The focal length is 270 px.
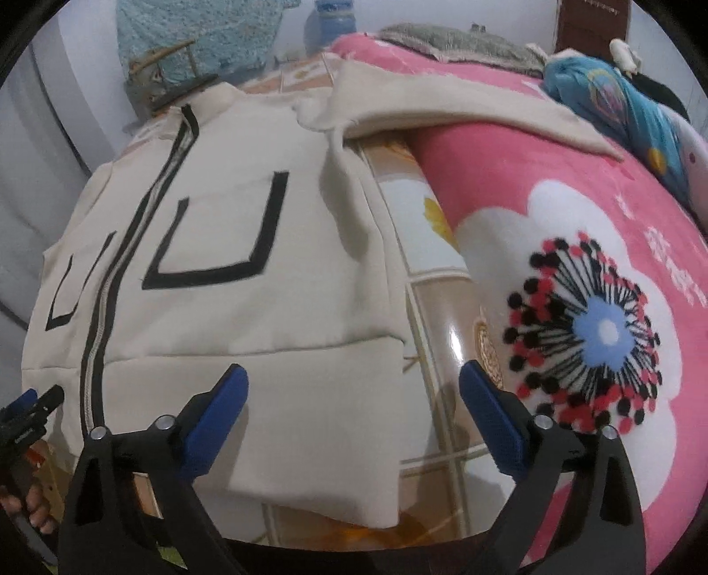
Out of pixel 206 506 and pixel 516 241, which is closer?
pixel 206 506

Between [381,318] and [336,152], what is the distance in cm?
13.3

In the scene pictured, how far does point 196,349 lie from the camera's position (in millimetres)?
155

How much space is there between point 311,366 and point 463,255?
4.90 inches

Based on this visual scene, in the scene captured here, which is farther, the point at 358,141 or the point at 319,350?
the point at 358,141

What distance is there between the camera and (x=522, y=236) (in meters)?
0.147

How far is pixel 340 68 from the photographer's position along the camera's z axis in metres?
0.257

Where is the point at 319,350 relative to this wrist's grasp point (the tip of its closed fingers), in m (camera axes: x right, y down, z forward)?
(-0.017, -0.007, 0.007)

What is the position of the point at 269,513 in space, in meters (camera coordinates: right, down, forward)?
(-0.043, 0.117, 0.104)

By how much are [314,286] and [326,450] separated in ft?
0.296

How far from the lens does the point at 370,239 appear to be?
0.147 m

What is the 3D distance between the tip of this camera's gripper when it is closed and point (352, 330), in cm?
1.8

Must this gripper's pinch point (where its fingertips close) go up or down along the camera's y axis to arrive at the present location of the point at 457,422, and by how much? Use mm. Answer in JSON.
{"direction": "down", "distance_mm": 25}

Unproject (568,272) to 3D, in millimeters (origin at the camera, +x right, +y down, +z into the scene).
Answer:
(127, -12, 122)

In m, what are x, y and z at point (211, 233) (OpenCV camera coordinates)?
(-0.112, -0.048, 0.197)

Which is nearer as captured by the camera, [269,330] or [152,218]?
[269,330]

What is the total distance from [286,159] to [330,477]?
0.255 meters

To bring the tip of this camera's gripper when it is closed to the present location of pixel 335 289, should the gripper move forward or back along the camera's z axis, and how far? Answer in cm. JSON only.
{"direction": "forward", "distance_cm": 2.4}

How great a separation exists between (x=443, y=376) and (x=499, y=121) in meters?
0.247

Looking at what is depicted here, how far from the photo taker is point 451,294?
0.484ft

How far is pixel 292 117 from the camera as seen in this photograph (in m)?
0.285

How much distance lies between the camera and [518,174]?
0.164 metres

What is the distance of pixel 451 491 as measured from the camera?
9.5cm

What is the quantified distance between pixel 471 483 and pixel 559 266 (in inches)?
5.06

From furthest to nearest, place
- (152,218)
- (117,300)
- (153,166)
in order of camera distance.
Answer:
1. (153,166)
2. (152,218)
3. (117,300)

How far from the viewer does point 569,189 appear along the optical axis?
5.98 inches

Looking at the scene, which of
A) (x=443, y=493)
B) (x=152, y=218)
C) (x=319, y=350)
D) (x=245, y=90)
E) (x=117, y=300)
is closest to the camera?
(x=443, y=493)
